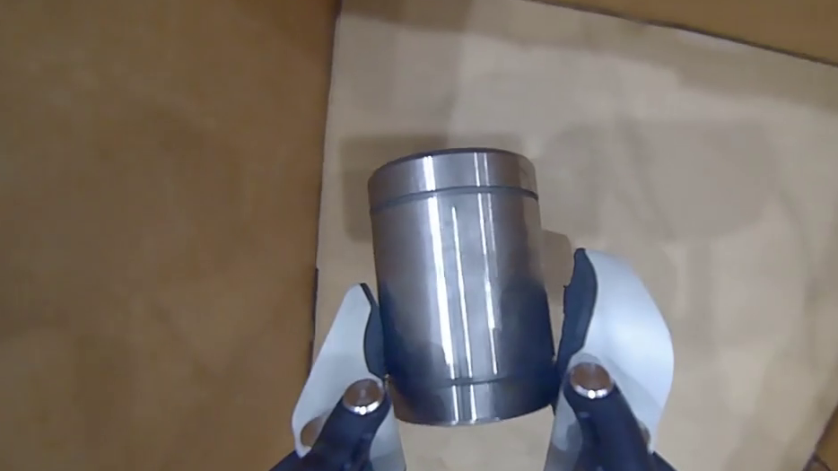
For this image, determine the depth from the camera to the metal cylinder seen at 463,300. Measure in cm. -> 10.4 centimeters from the camera.
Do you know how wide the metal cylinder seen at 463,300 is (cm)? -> It's about 4.3 centimeters across.
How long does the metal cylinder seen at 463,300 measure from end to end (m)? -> Looks like 0.065 meters.
